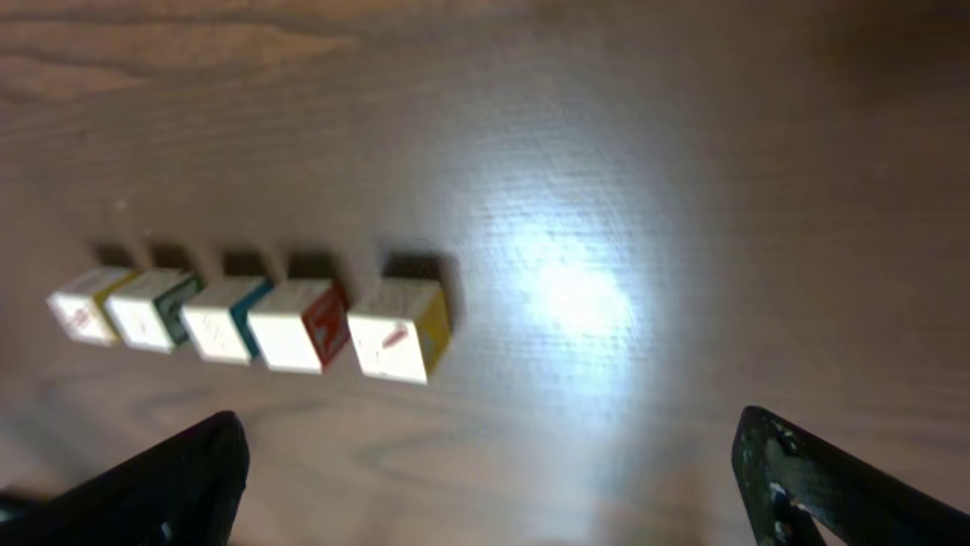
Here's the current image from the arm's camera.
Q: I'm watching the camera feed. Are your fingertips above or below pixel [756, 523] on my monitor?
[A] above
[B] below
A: [A] above
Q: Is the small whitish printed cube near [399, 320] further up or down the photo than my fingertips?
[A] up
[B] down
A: [A] up
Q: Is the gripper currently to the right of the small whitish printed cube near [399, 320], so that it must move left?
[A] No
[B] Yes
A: [B] Yes
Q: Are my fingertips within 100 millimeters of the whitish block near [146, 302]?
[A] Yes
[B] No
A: [B] No
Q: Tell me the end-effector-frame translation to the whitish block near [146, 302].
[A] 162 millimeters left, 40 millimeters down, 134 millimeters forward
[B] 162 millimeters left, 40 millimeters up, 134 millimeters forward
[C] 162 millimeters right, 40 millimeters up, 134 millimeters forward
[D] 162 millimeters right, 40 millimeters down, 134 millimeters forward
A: [A] 162 millimeters left, 40 millimeters down, 134 millimeters forward
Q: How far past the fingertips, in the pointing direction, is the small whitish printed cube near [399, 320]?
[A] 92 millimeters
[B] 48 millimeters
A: [A] 92 millimeters
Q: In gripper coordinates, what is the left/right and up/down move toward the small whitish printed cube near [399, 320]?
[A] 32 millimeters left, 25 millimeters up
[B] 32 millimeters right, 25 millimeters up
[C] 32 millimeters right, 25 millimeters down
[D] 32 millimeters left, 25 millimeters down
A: [D] 32 millimeters left, 25 millimeters down
